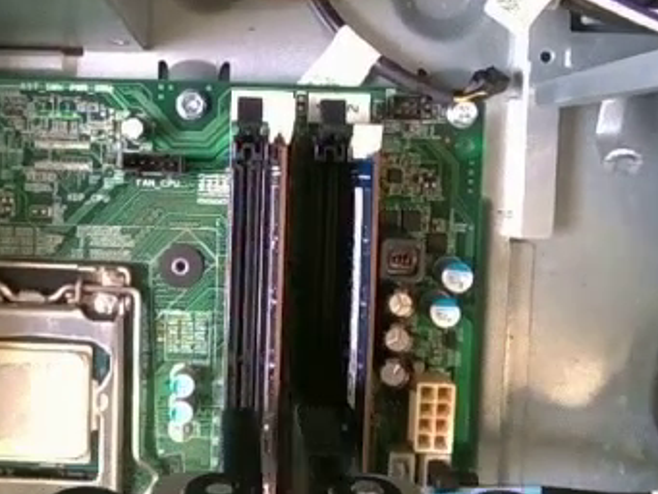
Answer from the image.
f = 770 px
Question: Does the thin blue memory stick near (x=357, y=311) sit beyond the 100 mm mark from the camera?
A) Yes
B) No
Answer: A

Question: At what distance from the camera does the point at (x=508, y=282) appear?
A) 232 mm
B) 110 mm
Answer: A

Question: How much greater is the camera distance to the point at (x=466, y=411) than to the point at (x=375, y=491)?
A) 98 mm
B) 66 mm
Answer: A

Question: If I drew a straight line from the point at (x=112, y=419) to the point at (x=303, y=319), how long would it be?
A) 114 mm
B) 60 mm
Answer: B

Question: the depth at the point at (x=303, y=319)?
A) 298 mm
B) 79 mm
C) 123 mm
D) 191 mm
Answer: D

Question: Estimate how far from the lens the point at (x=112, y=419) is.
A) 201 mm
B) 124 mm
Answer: A

